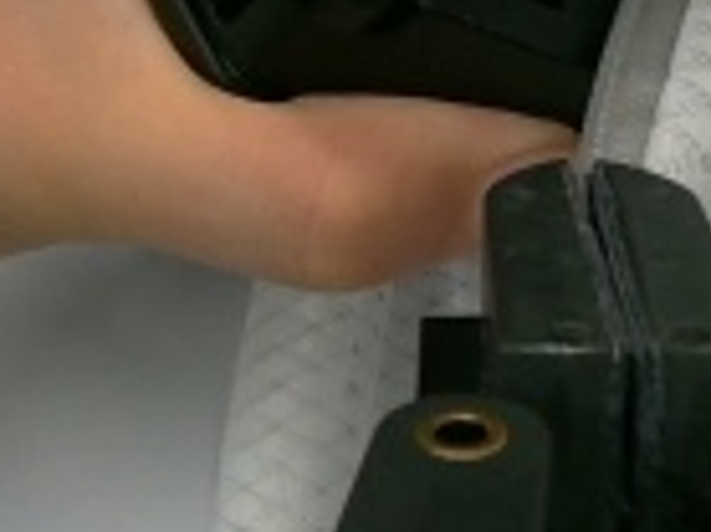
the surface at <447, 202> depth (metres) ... 0.124
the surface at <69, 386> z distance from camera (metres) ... 0.218
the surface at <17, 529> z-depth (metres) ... 0.207
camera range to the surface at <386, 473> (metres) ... 0.069
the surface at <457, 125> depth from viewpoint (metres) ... 0.124
